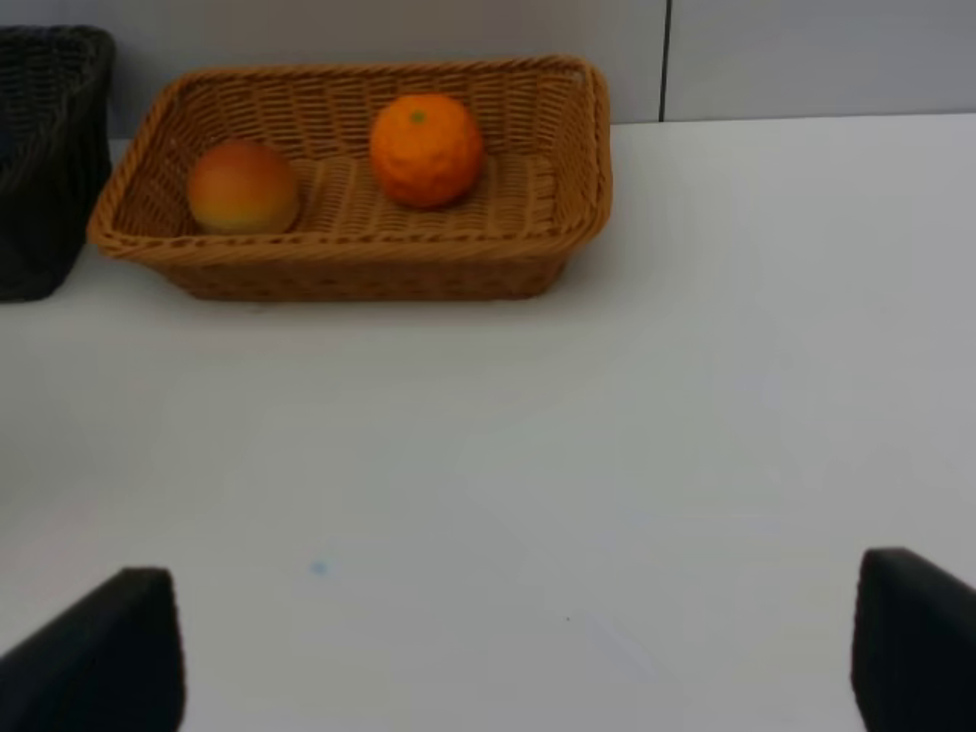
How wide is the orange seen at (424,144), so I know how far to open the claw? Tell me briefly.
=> My estimate is 69 millimetres.
